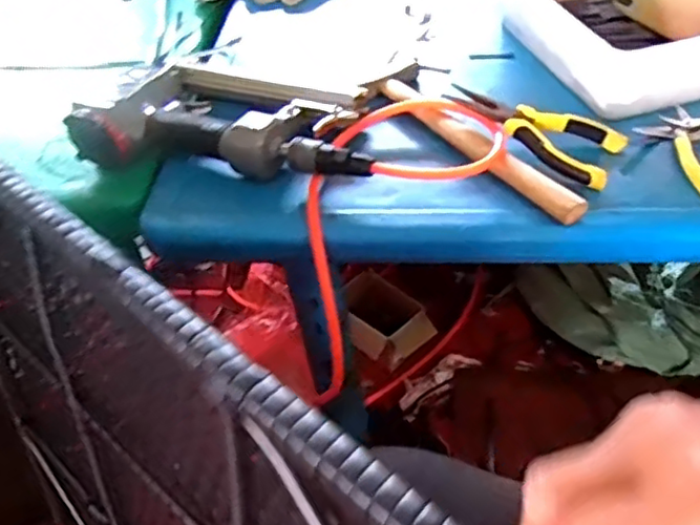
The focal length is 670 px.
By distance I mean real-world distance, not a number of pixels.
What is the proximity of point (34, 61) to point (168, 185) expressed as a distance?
1.449 ft

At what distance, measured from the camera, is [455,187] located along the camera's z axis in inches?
22.26

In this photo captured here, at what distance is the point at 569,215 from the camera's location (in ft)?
1.70

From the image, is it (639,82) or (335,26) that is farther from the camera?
(335,26)

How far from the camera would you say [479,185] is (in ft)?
1.86

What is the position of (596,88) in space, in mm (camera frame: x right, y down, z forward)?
(232, -163, 623)

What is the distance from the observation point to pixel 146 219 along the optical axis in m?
0.57

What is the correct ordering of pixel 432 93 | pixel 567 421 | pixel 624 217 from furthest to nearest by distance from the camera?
pixel 567 421, pixel 432 93, pixel 624 217

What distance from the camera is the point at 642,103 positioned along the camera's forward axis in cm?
61.8

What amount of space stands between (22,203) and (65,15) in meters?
0.66

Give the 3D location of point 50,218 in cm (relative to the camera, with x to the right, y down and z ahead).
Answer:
(-17.2, -2.5, 39.3)

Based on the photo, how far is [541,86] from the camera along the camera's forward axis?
2.294ft

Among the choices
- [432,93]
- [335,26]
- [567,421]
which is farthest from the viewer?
[567,421]

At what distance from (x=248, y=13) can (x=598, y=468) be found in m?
0.75

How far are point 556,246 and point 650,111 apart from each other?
0.19m

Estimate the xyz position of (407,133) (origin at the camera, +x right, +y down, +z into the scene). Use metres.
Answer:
(0.055, -0.122, 0.637)

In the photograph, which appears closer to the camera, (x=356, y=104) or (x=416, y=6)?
(x=356, y=104)

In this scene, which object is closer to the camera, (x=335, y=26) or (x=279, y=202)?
(x=279, y=202)

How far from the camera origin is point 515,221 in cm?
53.9

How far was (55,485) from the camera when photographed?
811 mm

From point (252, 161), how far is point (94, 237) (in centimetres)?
22.4

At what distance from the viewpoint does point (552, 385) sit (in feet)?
3.33

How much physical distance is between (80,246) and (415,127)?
0.36 m
